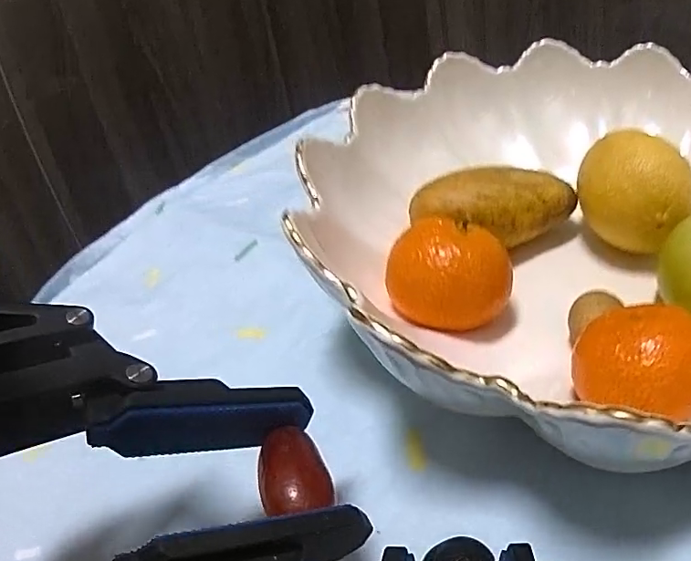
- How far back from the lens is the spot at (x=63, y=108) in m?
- 0.737 meters
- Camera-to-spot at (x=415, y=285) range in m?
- 0.201 meters
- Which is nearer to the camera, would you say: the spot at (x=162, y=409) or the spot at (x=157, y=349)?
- the spot at (x=162, y=409)
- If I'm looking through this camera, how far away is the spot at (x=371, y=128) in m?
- 0.275 meters
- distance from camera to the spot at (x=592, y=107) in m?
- 0.303 meters
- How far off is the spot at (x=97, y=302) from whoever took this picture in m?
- 0.308 meters
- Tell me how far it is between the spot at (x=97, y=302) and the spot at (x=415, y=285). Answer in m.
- 0.201 meters
